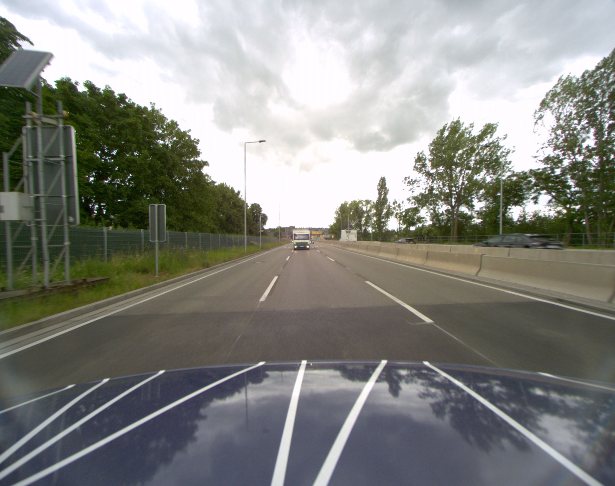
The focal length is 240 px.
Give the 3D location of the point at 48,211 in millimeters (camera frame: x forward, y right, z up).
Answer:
(5874, -6527, 796)

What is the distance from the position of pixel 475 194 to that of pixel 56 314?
48726 mm

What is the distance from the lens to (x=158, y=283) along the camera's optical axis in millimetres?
8906

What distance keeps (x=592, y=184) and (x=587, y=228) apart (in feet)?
14.2

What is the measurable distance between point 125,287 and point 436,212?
158 feet

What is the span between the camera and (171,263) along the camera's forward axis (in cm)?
1161

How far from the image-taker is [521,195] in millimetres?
30230

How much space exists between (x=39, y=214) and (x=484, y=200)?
5089cm

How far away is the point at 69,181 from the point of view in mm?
5856

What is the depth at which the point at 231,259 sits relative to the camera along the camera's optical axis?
17.7 m

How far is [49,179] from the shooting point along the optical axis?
19.2 ft

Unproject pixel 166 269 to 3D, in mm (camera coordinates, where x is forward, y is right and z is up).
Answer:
(11037, -6636, -1254)

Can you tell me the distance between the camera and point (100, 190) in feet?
51.8

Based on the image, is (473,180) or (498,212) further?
(473,180)

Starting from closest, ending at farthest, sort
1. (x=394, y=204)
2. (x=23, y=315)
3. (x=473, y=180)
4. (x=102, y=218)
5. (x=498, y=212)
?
(x=23, y=315) → (x=102, y=218) → (x=498, y=212) → (x=473, y=180) → (x=394, y=204)

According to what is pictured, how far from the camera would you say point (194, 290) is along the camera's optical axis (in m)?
8.09

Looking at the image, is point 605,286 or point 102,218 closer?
point 605,286

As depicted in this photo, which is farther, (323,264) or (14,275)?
(323,264)

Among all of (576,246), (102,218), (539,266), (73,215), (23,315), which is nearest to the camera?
(23,315)

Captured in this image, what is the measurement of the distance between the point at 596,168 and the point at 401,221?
41.7m

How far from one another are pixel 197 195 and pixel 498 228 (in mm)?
38815

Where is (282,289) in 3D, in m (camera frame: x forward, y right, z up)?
(7.81, -0.84, -1.55)

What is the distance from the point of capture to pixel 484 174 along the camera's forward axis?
135 ft
